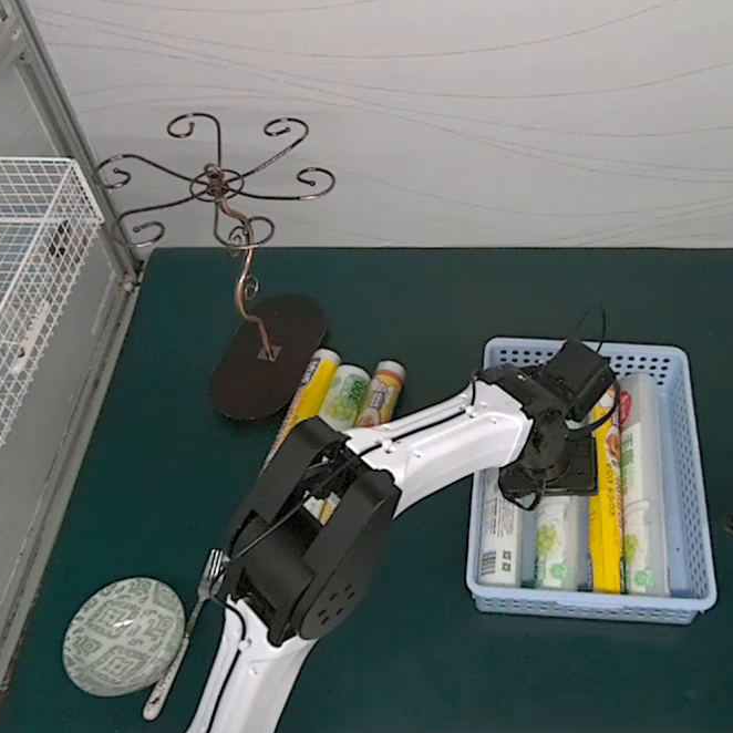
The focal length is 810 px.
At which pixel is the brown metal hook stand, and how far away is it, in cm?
(257, 377), 107.6 cm
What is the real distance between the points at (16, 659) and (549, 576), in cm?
56.9
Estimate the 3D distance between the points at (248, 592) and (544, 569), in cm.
38.4
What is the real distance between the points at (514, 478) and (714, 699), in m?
0.30
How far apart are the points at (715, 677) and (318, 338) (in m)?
0.64
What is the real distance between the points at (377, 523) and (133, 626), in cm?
49.1
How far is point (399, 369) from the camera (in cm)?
106.7
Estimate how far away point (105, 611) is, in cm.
84.8
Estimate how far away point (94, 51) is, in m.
0.99
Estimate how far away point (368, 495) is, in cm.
53.2
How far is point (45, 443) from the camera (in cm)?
106.4
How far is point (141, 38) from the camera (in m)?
0.99
